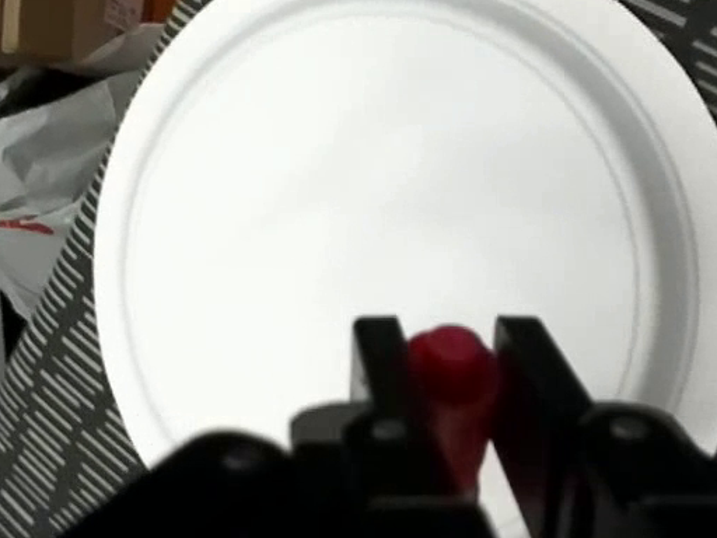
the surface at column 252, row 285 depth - 408 mm
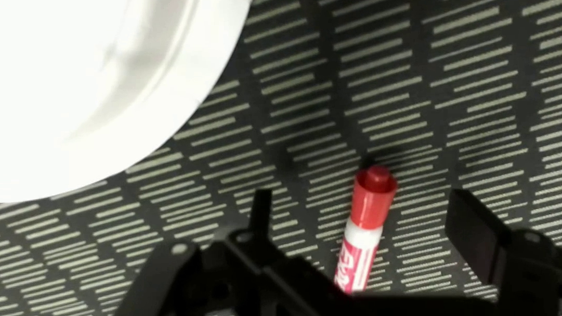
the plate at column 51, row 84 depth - 139 mm
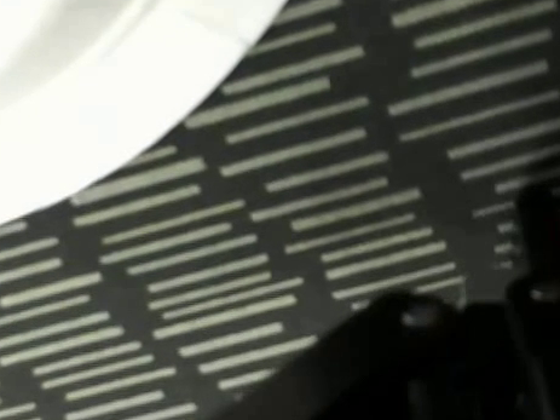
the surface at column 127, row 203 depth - 174 mm
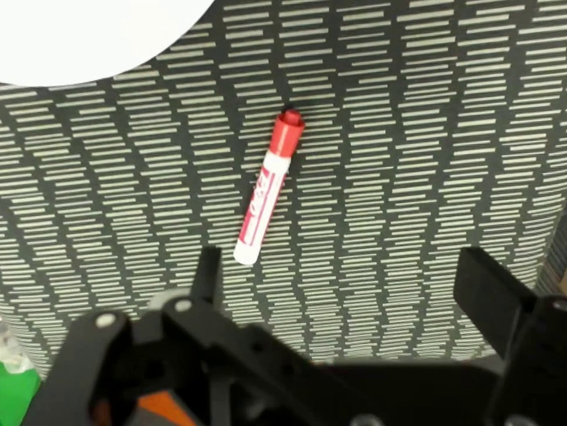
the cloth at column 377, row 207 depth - 321 mm
